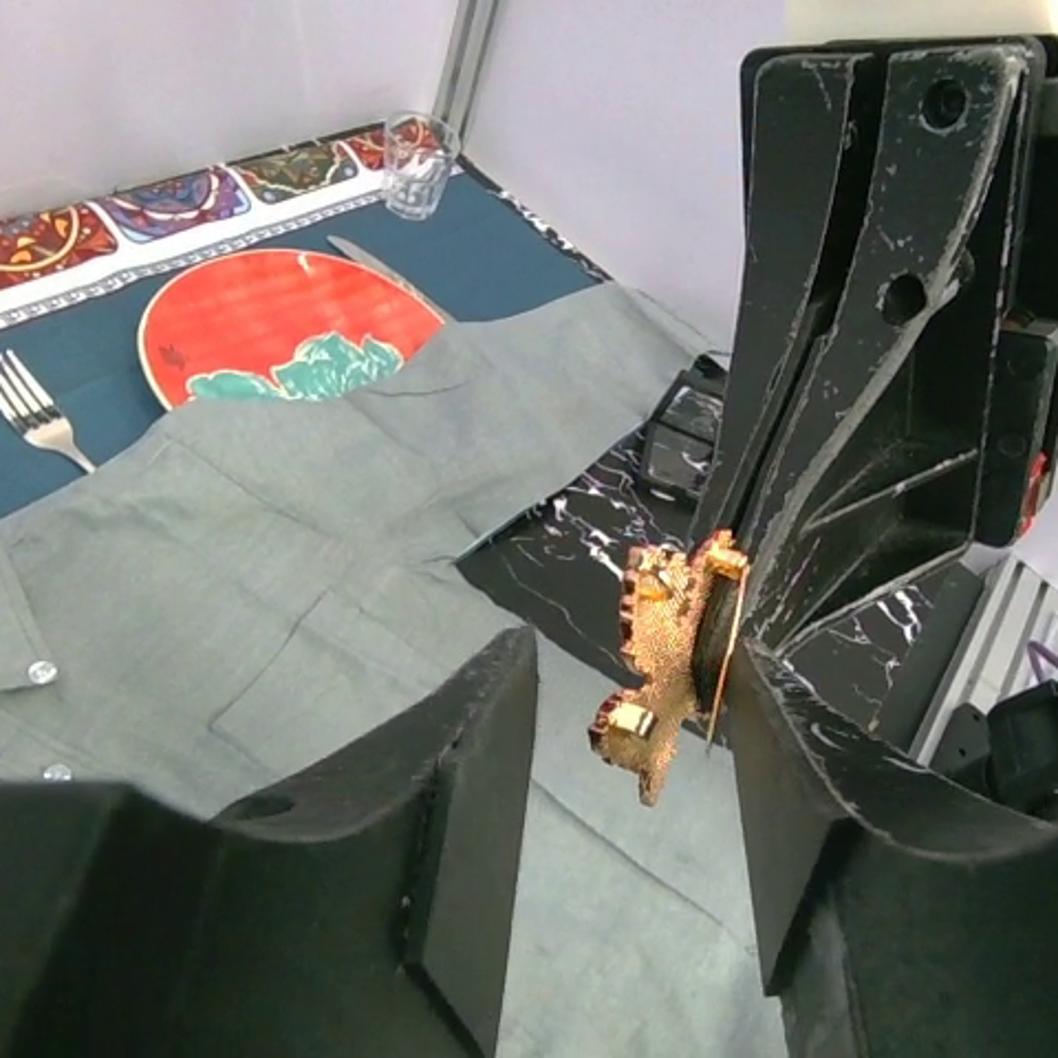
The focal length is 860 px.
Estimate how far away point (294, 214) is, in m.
0.708
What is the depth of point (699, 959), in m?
0.492
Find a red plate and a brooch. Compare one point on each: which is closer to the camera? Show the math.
Red plate: at (270, 331), depth ~ 61.5 cm
Brooch: at (666, 662), depth ~ 14.5 cm
Comparison: 14.5 < 61.5
Closer: brooch
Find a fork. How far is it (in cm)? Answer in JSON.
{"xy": [27, 408], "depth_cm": 52.0}
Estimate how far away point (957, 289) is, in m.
0.166
